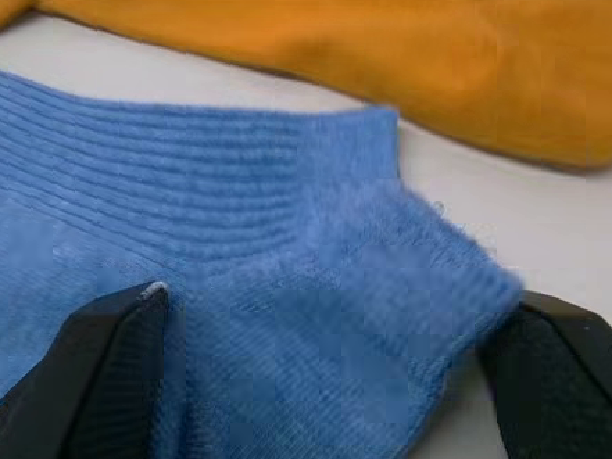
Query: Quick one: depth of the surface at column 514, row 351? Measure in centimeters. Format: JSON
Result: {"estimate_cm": 8.1}
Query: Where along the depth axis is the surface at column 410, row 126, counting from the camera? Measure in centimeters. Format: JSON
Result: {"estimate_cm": 12.0}
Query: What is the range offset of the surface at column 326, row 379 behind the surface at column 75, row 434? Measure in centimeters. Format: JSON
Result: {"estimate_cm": 2.9}
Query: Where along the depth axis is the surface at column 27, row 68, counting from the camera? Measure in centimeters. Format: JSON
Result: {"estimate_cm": 14.7}
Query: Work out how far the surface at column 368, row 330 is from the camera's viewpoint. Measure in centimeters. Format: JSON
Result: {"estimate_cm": 8.7}
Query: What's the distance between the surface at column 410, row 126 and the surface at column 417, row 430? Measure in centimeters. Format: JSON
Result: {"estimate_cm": 6.5}
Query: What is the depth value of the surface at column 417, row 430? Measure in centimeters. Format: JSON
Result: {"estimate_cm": 8.2}
